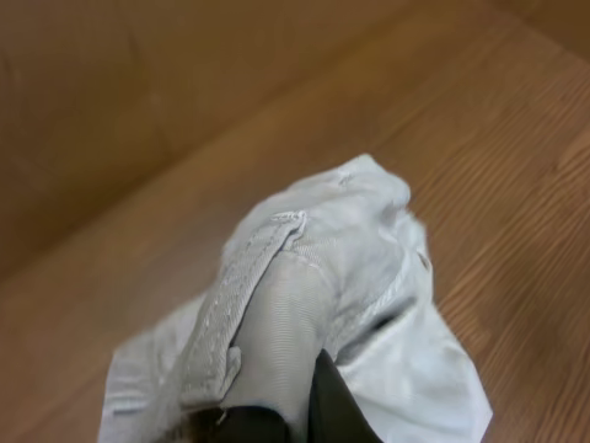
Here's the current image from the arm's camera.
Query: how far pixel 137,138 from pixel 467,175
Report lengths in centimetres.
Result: 45.2 cm
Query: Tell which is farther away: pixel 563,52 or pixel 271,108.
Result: pixel 563,52
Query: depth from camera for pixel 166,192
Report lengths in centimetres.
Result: 53.3 cm
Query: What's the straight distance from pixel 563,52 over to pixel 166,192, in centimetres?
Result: 73.9 cm
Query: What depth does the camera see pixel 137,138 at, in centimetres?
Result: 46.0 cm
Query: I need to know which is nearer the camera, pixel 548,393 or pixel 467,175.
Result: pixel 548,393
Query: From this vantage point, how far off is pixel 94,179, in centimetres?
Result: 45.7 cm
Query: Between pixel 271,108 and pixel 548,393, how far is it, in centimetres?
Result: 52.0 cm
